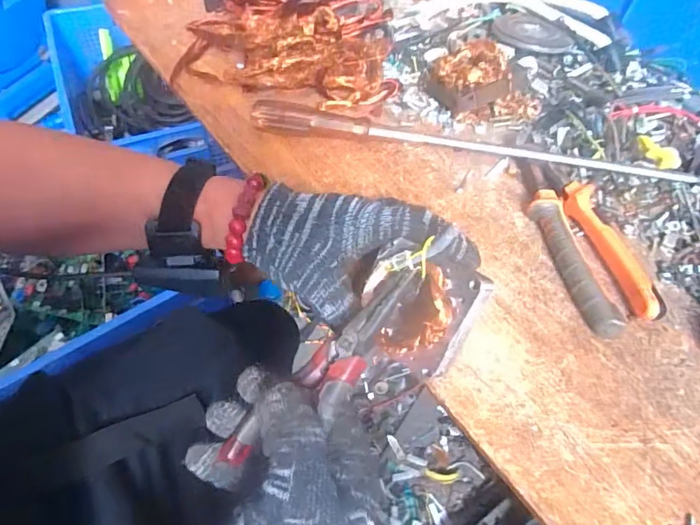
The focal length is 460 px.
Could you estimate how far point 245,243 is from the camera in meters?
0.320

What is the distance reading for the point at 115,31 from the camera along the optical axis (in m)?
1.276

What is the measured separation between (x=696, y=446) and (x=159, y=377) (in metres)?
0.447

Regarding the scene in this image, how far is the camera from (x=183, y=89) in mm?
485

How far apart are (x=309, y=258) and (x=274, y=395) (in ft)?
0.311

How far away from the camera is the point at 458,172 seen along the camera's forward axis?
1.424 ft

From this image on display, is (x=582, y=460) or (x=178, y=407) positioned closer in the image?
(x=582, y=460)

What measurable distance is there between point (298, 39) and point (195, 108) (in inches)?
5.04

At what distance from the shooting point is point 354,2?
0.533 metres

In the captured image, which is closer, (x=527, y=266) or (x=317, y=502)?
(x=317, y=502)

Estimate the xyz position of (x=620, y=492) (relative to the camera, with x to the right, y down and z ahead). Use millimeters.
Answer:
(165, 140, 282)

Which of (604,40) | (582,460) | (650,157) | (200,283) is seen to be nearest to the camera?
(582,460)

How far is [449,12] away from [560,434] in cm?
50.7

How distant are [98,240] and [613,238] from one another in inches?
15.13

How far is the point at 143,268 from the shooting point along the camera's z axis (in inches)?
14.08

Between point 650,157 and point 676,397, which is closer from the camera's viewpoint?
point 676,397

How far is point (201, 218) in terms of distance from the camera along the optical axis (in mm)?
317

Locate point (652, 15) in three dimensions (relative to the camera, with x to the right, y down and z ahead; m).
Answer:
(0.335, -0.274, 0.513)

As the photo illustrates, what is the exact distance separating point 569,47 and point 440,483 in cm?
81.4

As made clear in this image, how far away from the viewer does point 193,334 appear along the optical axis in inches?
20.76

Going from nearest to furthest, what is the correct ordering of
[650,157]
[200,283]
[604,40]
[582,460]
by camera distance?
[582,460]
[200,283]
[650,157]
[604,40]

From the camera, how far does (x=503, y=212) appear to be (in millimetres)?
407

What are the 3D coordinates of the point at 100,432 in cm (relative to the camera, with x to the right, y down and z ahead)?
(-21.6, 14.7, 40.1)
